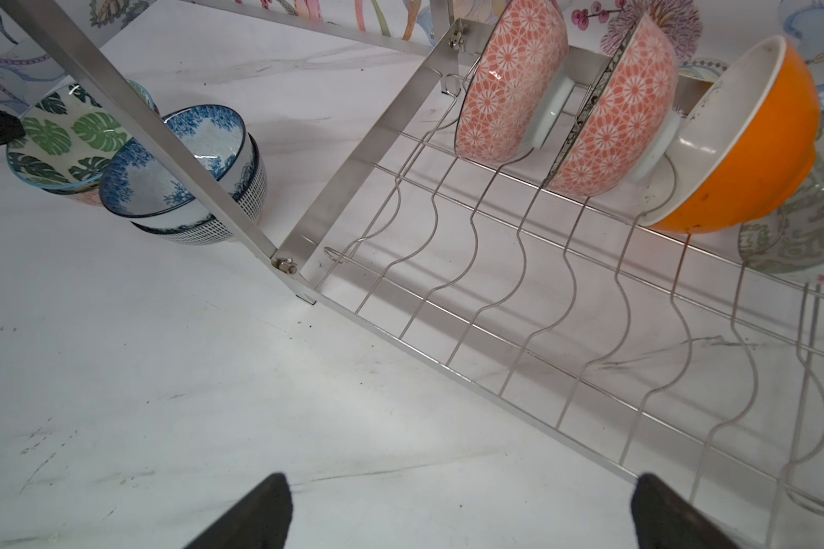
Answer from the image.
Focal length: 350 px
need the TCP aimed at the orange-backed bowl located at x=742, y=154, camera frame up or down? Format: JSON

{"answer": "up"}

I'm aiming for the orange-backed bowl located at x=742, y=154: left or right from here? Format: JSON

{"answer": "right"}

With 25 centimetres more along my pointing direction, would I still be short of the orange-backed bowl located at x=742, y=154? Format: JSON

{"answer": false}

